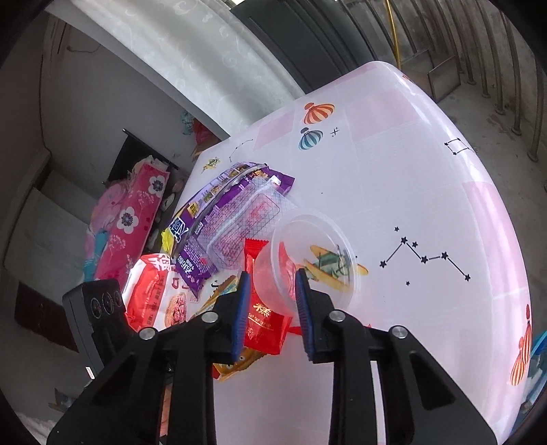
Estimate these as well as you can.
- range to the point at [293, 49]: 58.2 cm.
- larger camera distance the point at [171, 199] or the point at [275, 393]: The point at [171, 199].
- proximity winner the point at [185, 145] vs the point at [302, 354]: The point at [302, 354].
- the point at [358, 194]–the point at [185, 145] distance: 201.8 cm.
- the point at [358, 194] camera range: 19.0 cm.
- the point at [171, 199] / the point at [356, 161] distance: 228.9 cm.
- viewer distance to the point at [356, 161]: 21.1 cm.
